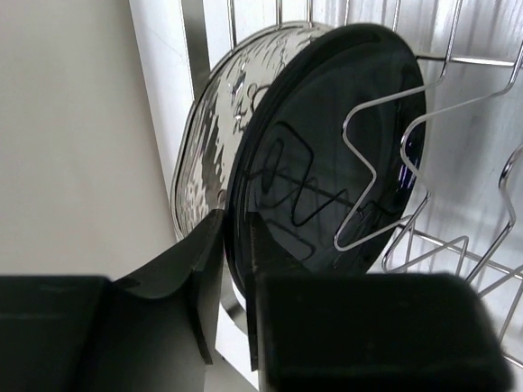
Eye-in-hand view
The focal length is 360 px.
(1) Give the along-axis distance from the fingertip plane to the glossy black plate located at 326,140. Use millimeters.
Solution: 39
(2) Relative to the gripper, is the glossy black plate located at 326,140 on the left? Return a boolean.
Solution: False
